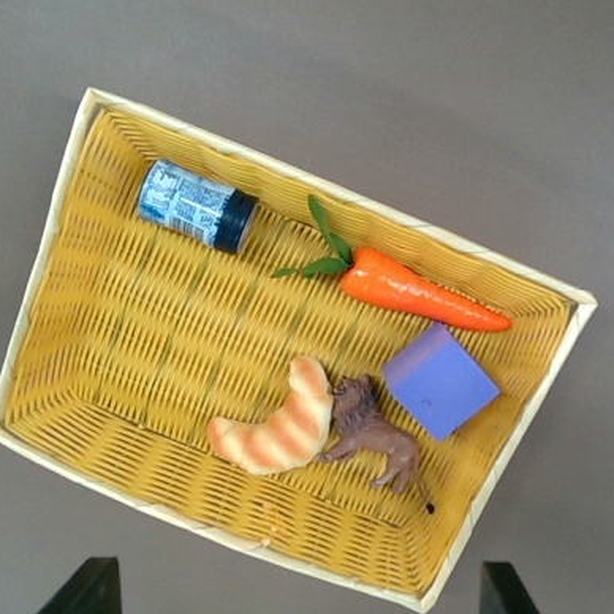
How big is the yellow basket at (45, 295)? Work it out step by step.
Actual span ~ 38.0 cm
Opposite edges: (36, 264), (509, 460)
Apparent span = sqrt((509 - 36)**2 + (460 - 264)**2) = 512 px
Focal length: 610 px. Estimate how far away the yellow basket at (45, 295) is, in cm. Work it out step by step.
Depth = focal length * actual span / apparent span = 610 * 38.0 / 512 = 45.3 cm
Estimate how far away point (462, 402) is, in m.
0.461
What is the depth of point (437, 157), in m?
0.481
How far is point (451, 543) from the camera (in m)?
0.488
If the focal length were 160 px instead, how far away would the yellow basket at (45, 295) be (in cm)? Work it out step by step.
Depth = focal length * actual span / apparent span = 160 * 38.0 / 512 = 11.9 cm
